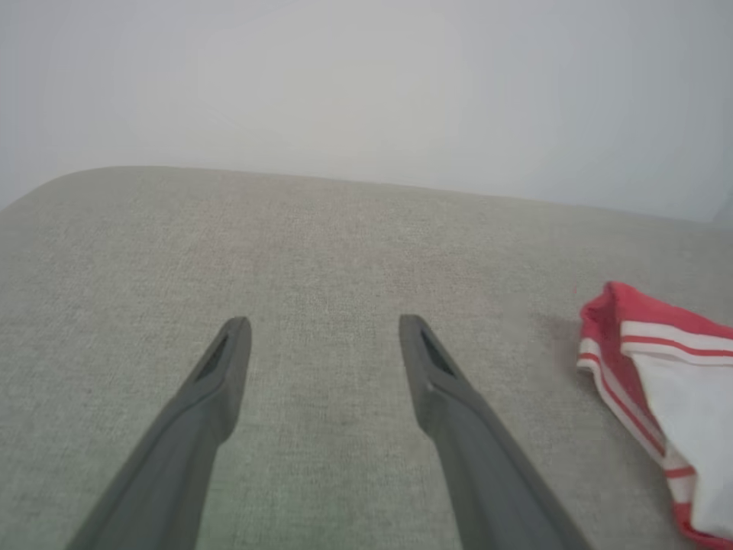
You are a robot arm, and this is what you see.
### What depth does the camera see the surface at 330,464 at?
15.9 cm

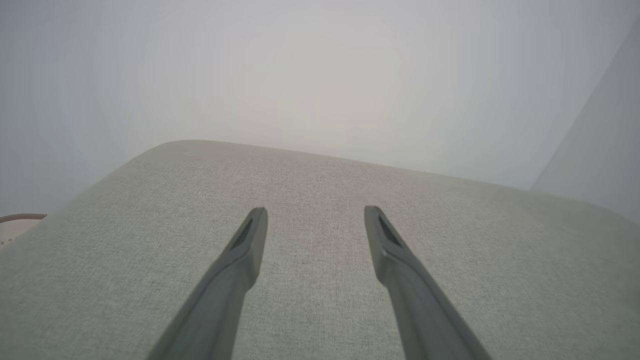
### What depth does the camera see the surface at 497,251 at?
30.5 cm

